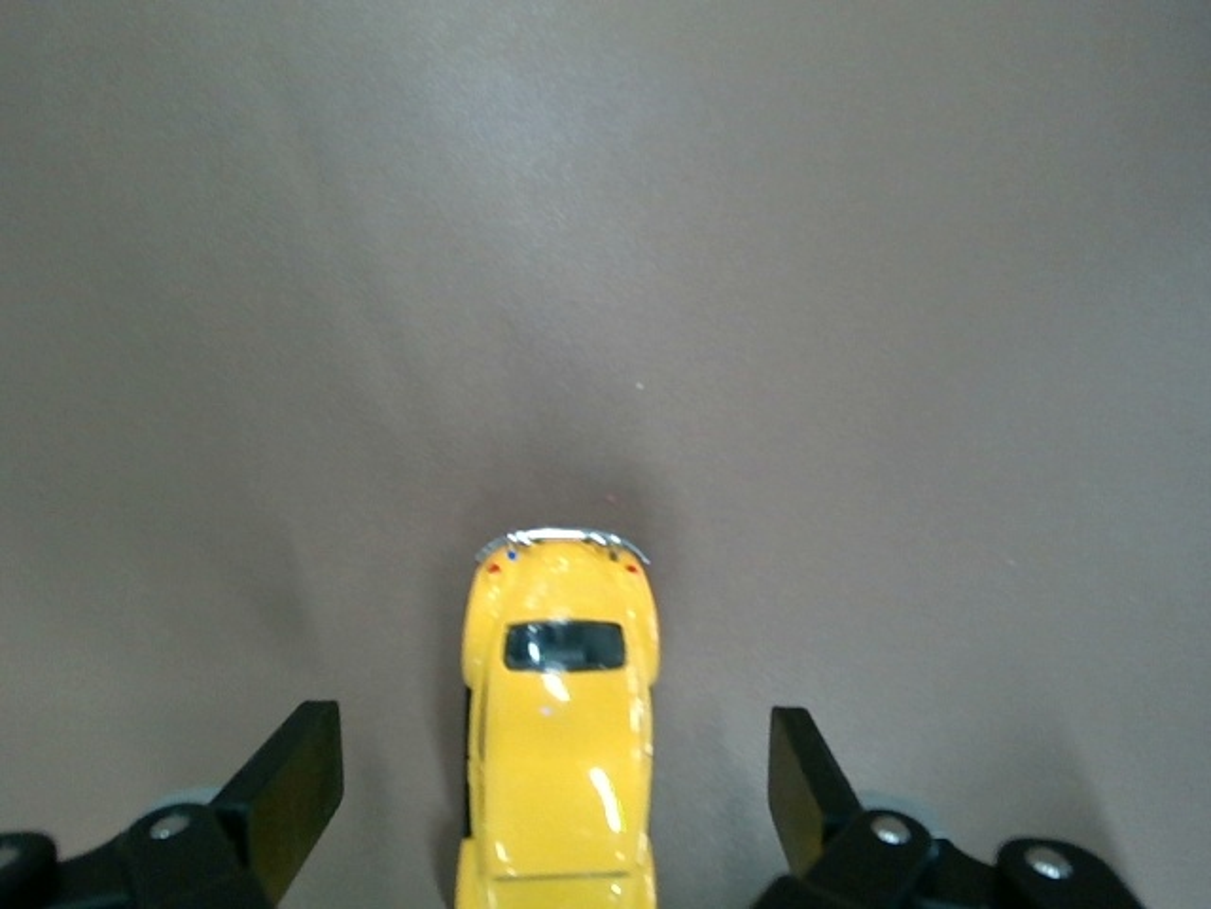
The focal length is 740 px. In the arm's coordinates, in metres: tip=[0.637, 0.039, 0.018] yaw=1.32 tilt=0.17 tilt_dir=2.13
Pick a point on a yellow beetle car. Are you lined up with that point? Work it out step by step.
Yellow beetle car: pixel (561, 633)
Spot straight below the gripper: (561, 724)
Error right in the image ≈ 0.000 m
Error up in the image ≈ 0.021 m
Image right, in the arm's axes = (cos(yaw), sin(yaw)) = (cos(1.32), sin(1.32)) = (0.248, 0.969)
Image up, in the arm's axes = (-sin(yaw), cos(yaw)) = (-0.969, 0.248)
Move = error right × image right + error up × image up = 0.000 × (0.248, 0.969) + 0.021 × (-0.969, 0.248) = (-0.020, 0.005) m
Target = tip + move = (0.637, 0.039) + (-0.020, 0.005) = (0.617, 0.044) m
Distance to move = √((-0.020)² + 0.005²) = 0.021 m
Lined up (within 0.02 m)? 0.021 ≥ 0.02, so no
